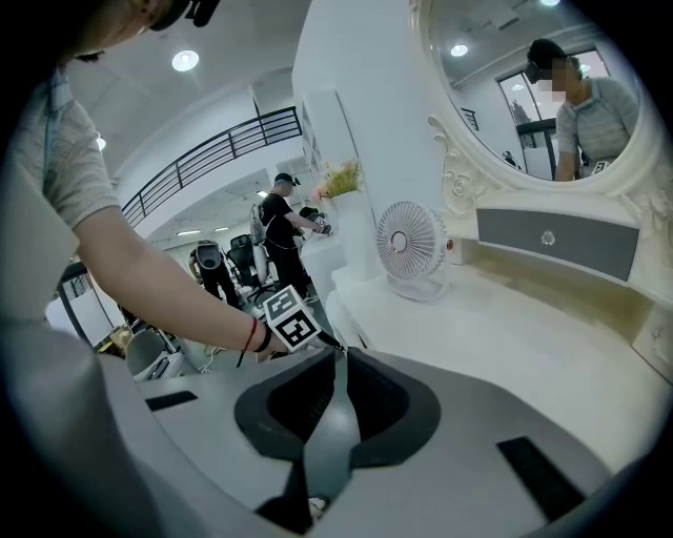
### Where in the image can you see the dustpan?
I can't see the dustpan here.

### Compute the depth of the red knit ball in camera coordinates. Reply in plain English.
I don't see any red knit ball in this image.

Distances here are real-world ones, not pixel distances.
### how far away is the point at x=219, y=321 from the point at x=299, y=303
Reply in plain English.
My estimate is 13 cm.

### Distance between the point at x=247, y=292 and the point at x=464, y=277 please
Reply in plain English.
Best guess: 330 cm.

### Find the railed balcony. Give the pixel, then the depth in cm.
x=220, y=146, 245 cm

